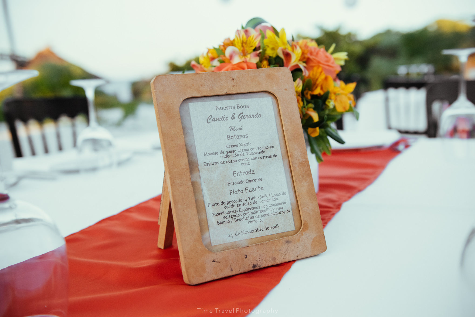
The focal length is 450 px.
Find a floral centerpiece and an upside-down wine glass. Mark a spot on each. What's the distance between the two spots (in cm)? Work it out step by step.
Floral centerpiece: at (303, 70), depth ≈ 71.0 cm
Upside-down wine glass: at (93, 129), depth ≈ 112.7 cm
Difference across the image ≈ 46.7 cm
Depth difference = 112.7 - 71.0 = 41.7 cm
Distance = √(difference across the image² + depth difference²) = √(46.7² + 41.7²) = 62.6 cm
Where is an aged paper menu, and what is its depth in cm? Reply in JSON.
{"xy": [241, 169], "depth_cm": 59.1}
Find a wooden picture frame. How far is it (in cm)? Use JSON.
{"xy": [191, 196], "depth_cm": 54.9}
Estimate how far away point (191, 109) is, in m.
0.580
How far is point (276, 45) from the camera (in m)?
0.713
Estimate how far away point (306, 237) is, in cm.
58.5
